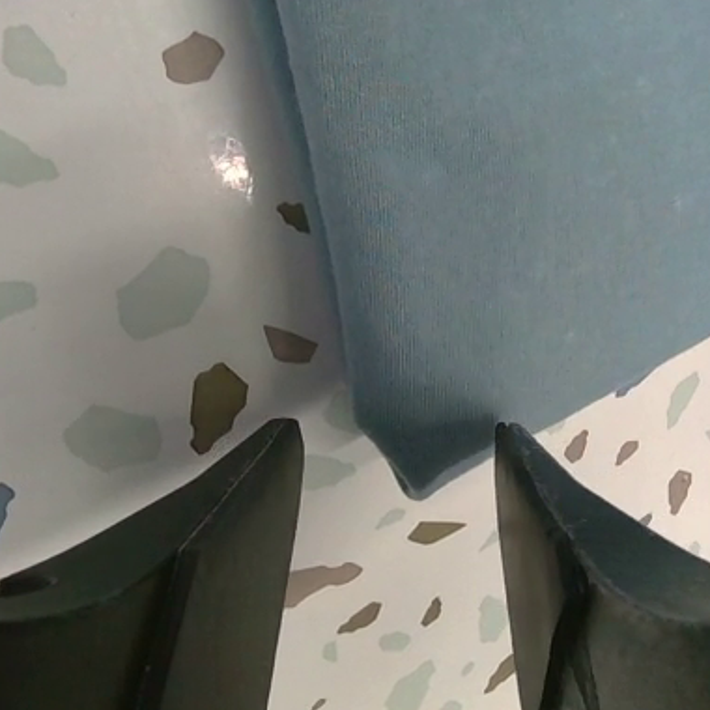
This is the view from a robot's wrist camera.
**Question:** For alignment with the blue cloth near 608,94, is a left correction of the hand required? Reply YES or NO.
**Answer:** NO

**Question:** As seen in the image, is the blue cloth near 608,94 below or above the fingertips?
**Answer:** The blue cloth near 608,94 appears above the fingertips in the image.

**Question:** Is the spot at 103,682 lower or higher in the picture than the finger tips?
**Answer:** In the picture, the spot at 103,682 appears lower than the finger tips.

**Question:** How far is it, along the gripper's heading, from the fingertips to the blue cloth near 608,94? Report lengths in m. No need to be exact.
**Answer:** Around 0.06m to go.

